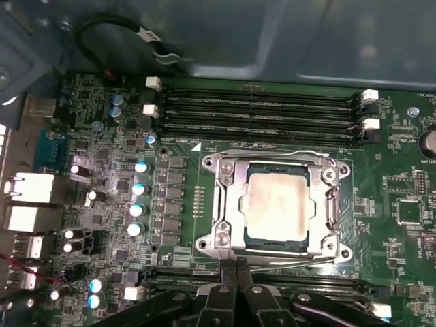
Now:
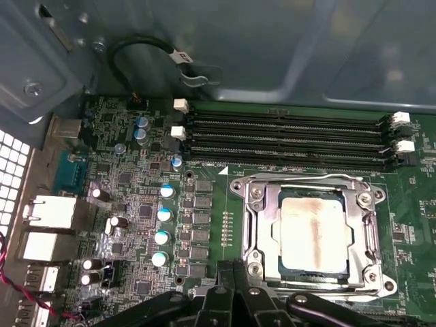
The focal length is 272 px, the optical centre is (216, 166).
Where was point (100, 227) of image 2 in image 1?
[81, 201]
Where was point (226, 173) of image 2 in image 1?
[199, 149]
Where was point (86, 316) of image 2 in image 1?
[69, 279]
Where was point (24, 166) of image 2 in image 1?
[2, 146]
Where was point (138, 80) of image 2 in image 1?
[111, 58]
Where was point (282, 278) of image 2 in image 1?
[247, 247]
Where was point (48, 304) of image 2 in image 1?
[34, 269]
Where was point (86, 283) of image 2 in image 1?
[69, 250]
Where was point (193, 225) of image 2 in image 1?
[166, 199]
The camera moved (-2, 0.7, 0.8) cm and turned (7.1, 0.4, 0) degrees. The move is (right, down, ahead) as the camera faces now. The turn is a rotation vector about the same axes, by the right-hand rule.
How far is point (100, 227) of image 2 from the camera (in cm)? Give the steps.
In image 1: (81, 201)
Lens distortion: small
Corrected for the turn = (81, 201) rotated by (-7.1, -0.4, 0) degrees = (75, 236)
Shift in x = 75 - 100 = -25 px
Pixels from centre = 75 - 216 = -141 px
Depth = (focal length × move right - pixels from centre × move ahead) / shift = (272 × (-2) - (-141) × 0.8) / (-25) = (-544 - (-112.8)) / (-25) = -431.2 / (-25) = 17.2 cm
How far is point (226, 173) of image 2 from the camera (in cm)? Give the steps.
In image 1: (199, 149)
Lens distortion: small
Corrected for the turn = (199, 149) rotated by (-7.1, -0.4, 0) degrees = (197, 183)
Shift in x = 197 - 226 = -29 px
Pixels from centre = 197 - 216 = -19 px
Depth = (focal length × move right - pixels from centre × move ahead) / shift = (272 × (-2) - (-19) × 0.8) / (-29) = (-544 - (-15.2)) / (-29) = -528.8 / (-29) = 18.2 cm
